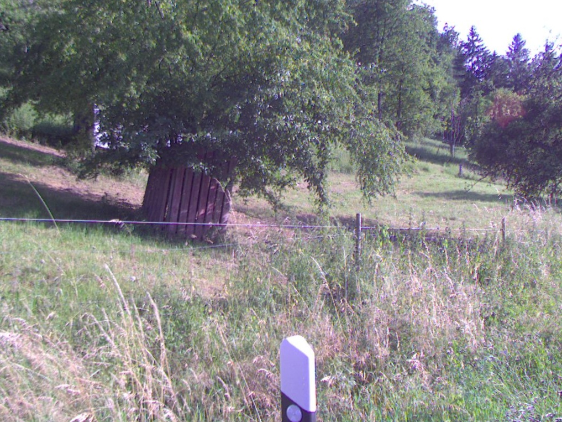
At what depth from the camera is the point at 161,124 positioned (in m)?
9.03

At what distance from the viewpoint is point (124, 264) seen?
7.15m

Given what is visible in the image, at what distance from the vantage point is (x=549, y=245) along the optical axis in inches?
428

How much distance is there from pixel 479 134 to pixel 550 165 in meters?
3.08

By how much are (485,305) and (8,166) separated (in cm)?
1162

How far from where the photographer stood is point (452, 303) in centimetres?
676

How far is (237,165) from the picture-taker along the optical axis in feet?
37.1

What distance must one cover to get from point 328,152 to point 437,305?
6.18 m

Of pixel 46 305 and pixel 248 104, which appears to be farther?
pixel 248 104

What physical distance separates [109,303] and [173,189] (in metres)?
5.22

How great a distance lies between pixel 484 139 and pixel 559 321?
14.4m

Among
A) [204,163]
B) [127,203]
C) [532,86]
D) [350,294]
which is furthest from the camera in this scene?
[532,86]

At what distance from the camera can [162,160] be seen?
394 inches

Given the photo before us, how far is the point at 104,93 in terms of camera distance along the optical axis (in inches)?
320

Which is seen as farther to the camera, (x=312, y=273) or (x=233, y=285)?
(x=312, y=273)

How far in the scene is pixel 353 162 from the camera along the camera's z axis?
10.7 meters

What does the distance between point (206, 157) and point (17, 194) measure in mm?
3836

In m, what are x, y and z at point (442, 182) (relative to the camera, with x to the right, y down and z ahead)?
(10.90, -1.86, 37.94)

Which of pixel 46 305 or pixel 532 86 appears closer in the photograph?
pixel 46 305

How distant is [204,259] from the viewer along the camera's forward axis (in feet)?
29.4

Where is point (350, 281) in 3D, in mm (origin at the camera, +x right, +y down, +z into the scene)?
(812, 801, 6504)

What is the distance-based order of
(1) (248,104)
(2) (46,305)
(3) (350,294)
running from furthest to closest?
(1) (248,104), (3) (350,294), (2) (46,305)

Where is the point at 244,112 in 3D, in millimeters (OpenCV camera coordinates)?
(-701, -1792, 10416)
